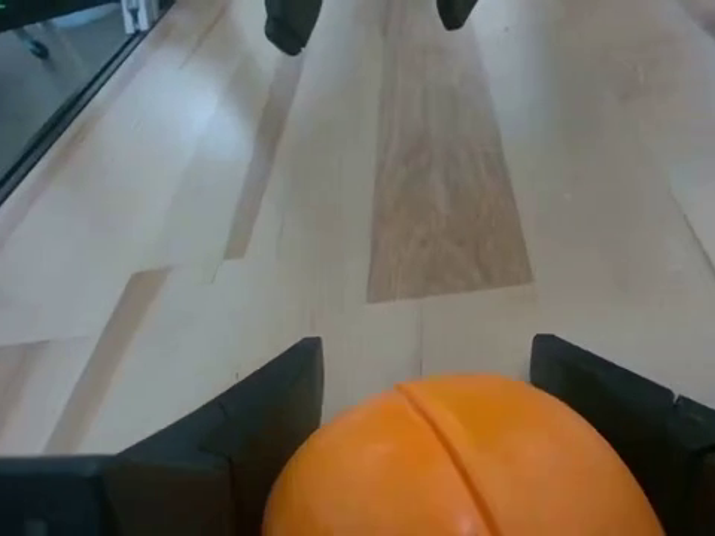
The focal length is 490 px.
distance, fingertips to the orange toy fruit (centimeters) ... 5.3
